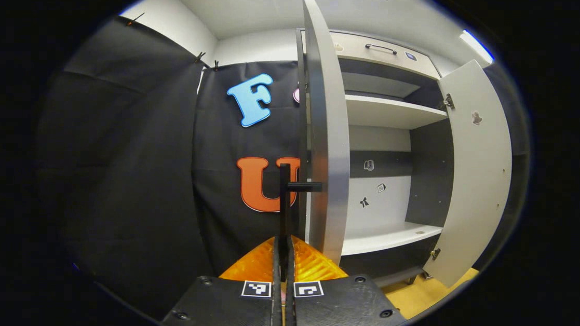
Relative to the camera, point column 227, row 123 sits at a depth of 81.9 centimetres.
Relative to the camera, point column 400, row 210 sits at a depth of 56.8 centimetres.
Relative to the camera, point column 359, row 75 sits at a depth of 44.6 centimetres.
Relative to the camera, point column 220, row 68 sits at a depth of 83.8 centimetres.
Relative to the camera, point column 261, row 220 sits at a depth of 79.5 centimetres.
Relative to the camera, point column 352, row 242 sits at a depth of 45.5 centimetres.
